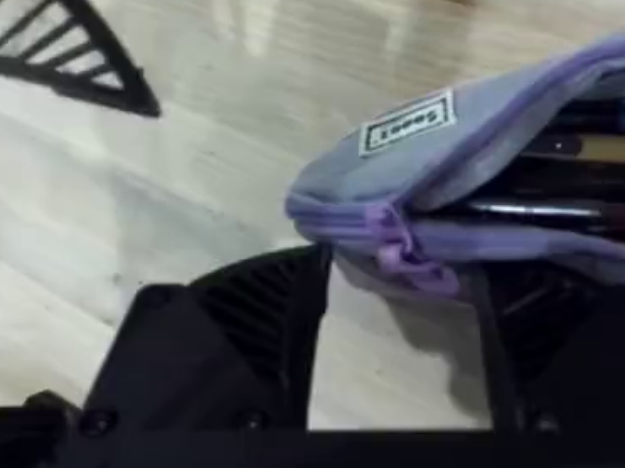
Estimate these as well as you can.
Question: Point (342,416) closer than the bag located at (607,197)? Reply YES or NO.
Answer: NO

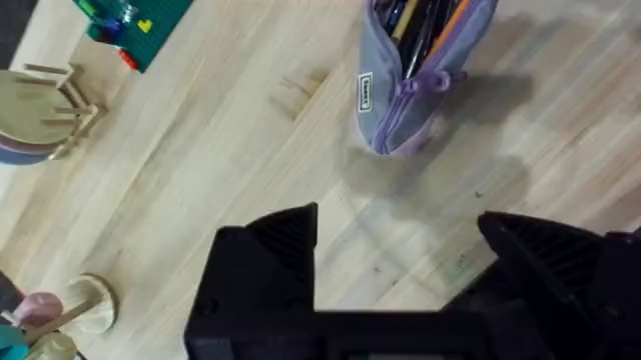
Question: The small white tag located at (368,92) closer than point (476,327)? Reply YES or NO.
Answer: NO

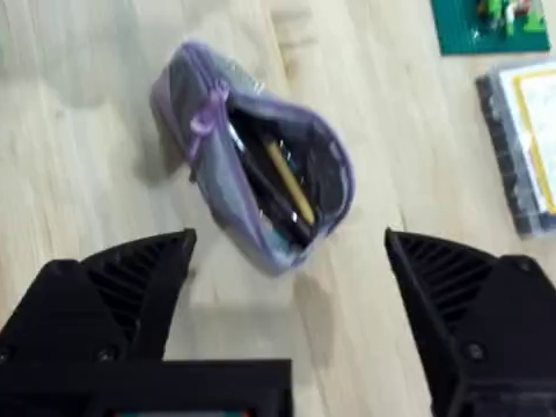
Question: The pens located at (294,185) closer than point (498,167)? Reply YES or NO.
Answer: YES

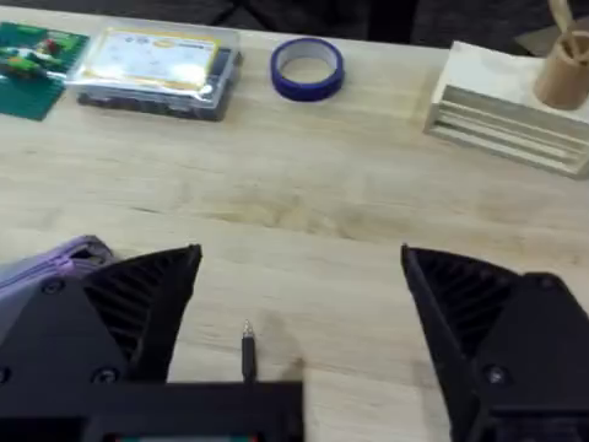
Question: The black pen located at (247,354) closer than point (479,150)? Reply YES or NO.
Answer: YES

